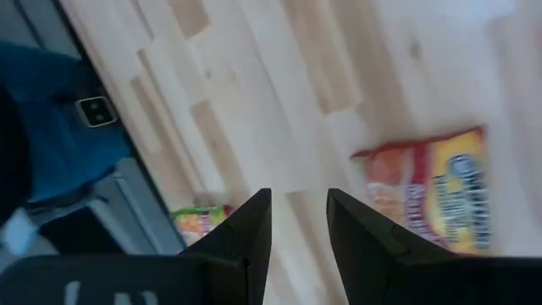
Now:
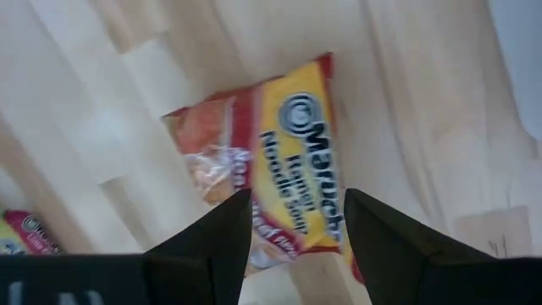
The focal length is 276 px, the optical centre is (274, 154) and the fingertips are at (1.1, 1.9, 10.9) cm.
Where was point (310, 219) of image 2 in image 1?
[461, 233]
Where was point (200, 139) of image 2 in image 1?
[387, 175]
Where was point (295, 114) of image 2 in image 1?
[460, 166]
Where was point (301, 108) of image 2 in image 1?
[464, 163]
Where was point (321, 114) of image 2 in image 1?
[478, 167]
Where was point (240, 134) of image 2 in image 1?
[419, 175]
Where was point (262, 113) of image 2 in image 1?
[434, 163]
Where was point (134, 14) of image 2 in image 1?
[340, 91]
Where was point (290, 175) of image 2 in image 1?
[452, 203]
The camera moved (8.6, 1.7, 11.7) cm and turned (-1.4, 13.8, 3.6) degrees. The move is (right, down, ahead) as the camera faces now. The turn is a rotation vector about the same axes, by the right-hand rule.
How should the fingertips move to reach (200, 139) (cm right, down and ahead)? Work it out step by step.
Match in image 1: (387, 175)
Lens distortion: small
With the camera's turn undone = (387, 175) rotated by (1.4, -13.8, -3.6) degrees = (316, 162)
Parallax in x = 316 − 200 = 116 px
Pixels from centre = 316 − 274 = 42 px
Depth = (focal length × move right − pixels from centre × move ahead) ÷ parallax = (276 × 8.6 − 42 × 11.7) ÷ 116 = (2373.6 − 491.4) ÷ 116 = 1882.2 ÷ 116 = 16.2 cm
Right of the camera = (x − centre x) × depth ÷ focal length = (200 − 274) × 16.2 ÷ 276 = -4.3 cm
Down from the camera = (y − centre y) × depth ÷ focal length = (139 − 154) × 16.2 ÷ 276 = -0.9 cm
Offset = (right, down, depth) − fingertips = (-4.3, -0.9, 16.2) − (1.1, 1.9, 10.9) = (-5.4, -2.8, 5.3) cm
Between the fingers? no
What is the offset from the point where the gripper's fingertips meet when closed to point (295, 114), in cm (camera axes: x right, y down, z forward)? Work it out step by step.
Match in image 1: (460, 166)
Lens distortion: small
With the camera's turn undone = (460, 166) rotated by (1.4, -13.8, -3.6) degrees = (376, 150)
Parallax in x = 376 − 295 = 81 px
Pixels from centre = 376 − 274 = 102 px
Depth = (focal length × move right − pixels from centre × move ahead) ÷ parallax = (276 × 8.6 − 102 × 11.7) ÷ 81 = (2373.6 − 1193.4) ÷ 81 = 1180.2 ÷ 81 = 14.6 cm
Right of the camera = (x − centre x) × depth ÷ focal length = (295 − 274) × 14.6 ÷ 276 = 1.1 cm
Down from the camera = (y − centre y) × depth ÷ focal length = (114 − 154) × 14.6 ÷ 276 = -2.1 cm
Offset = (right, down, depth) − fingertips = (1.1, -2.1, 14.6) − (1.1, 1.9, 10.9) = (0.0, -4.0, 3.7) cm
Between the fingers? no
